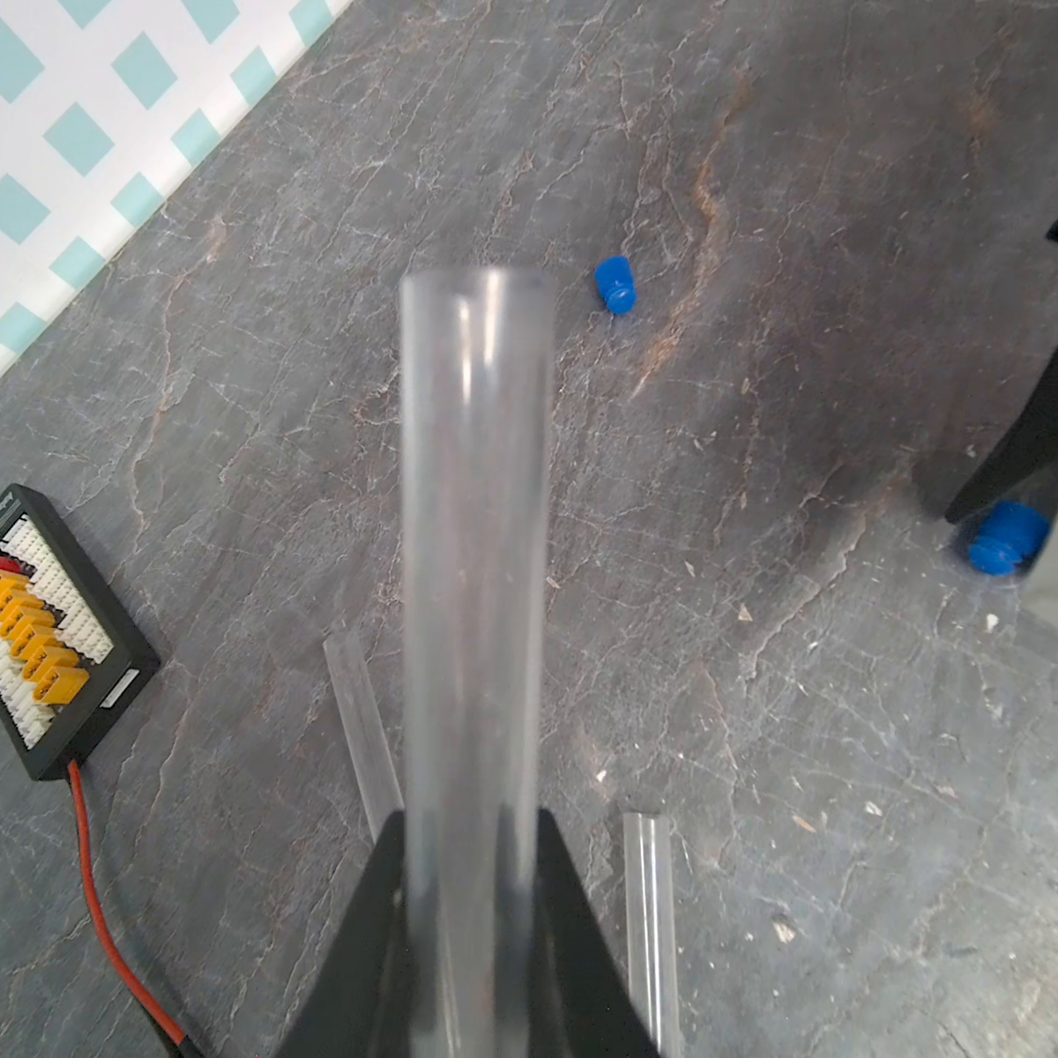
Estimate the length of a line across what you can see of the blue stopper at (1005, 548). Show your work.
Real size ≈ 2.5 cm
Opposite edges: (992, 575), (1026, 506)
Size in pixels = √((1026 − 992)² + (575 − 506)²) = 77 px
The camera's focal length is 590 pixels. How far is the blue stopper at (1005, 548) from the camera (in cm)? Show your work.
Depth = focal length × real size ÷ size in pixels = 590 × 2.5 ÷ 77 = 19.2 cm
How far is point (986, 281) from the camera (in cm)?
23.1
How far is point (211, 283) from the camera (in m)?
0.36
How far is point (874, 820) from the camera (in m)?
0.19
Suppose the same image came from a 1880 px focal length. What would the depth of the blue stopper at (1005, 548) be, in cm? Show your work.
Depth = focal length × real size ÷ size in pixels = 1880 × 2.5 ÷ 77 = 61.0 cm
